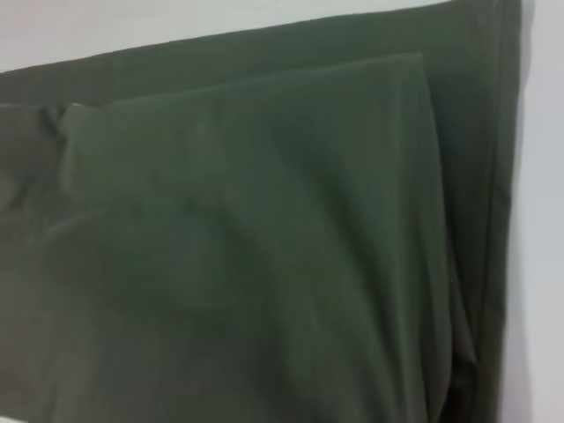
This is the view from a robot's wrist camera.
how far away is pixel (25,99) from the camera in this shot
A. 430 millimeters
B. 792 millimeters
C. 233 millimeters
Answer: A. 430 millimeters
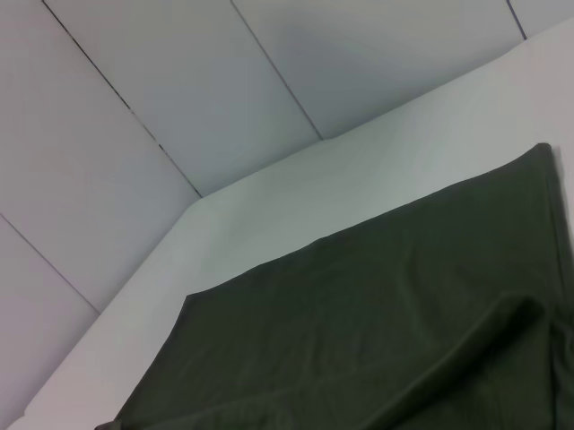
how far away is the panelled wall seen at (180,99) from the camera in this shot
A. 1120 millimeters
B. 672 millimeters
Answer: A. 1120 millimeters
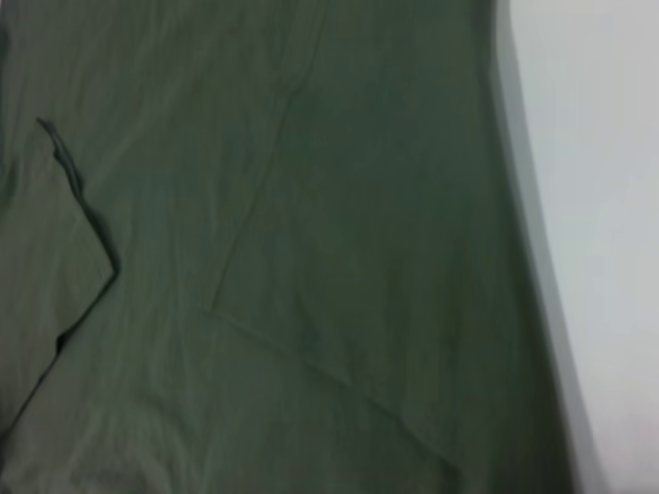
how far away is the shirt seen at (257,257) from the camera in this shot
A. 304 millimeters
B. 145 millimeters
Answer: A. 304 millimeters
